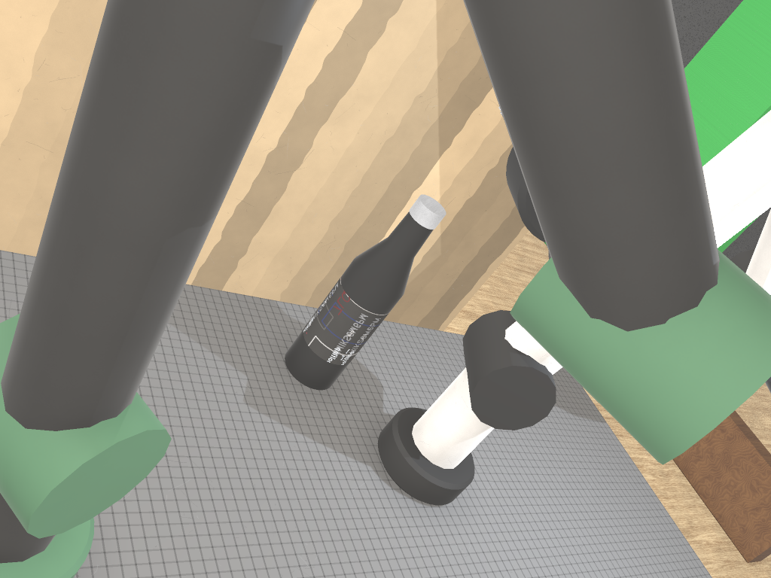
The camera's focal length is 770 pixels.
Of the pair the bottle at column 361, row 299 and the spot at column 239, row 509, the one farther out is the bottle at column 361, row 299.
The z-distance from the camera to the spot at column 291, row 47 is 28 cm.
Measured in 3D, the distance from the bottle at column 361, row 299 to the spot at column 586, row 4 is 52 cm.
